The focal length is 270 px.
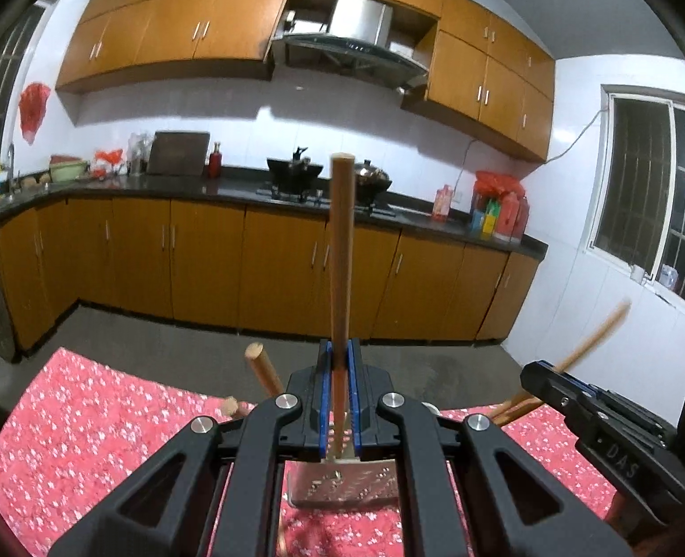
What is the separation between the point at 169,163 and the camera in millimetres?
1417

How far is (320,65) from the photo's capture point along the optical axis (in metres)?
1.322

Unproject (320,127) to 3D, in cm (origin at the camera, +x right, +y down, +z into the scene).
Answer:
(-13.7, -97.8, 158.6)

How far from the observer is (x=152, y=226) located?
3.610 ft

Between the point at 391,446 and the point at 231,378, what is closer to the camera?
the point at 391,446

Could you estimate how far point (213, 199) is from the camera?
1.122 meters

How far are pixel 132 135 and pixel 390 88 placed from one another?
1.776 meters

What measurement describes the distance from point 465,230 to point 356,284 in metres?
0.838

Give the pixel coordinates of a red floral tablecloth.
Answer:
(95,434)

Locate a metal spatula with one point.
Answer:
(341, 265)

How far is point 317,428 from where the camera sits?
68mm

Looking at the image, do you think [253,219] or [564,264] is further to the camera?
[564,264]

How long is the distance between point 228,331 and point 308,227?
0.744 m

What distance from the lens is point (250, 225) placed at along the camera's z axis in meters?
1.208

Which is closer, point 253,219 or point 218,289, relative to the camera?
point 253,219

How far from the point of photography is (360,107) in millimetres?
1571

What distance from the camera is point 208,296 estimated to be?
51.62 inches

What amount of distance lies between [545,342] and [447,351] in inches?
29.34

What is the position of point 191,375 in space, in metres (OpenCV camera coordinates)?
(-0.703, 0.452, 1.085)
